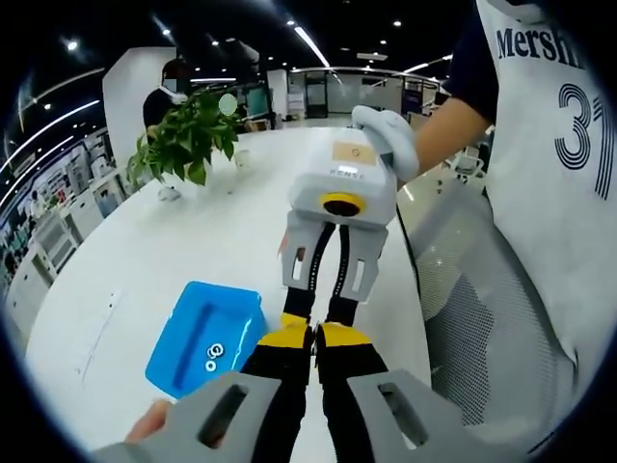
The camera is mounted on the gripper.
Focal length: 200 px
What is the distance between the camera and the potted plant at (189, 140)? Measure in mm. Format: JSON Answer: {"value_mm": 407}
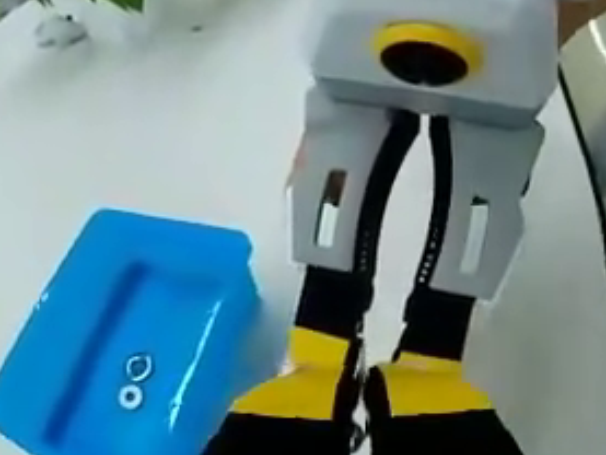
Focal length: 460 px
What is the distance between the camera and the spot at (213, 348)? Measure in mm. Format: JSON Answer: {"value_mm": 242}
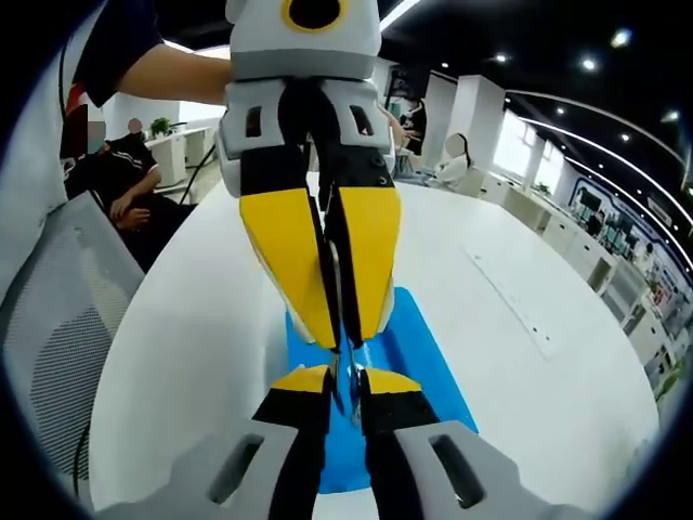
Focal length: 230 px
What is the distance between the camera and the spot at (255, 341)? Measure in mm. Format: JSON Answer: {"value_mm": 209}
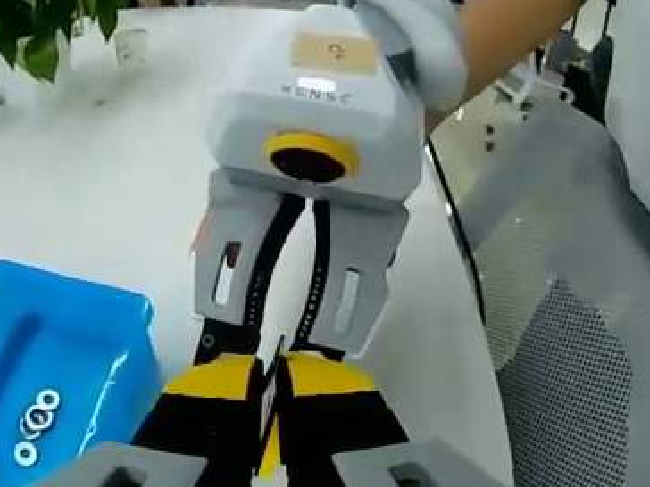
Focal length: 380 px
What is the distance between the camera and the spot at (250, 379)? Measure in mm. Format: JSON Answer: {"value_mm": 105}
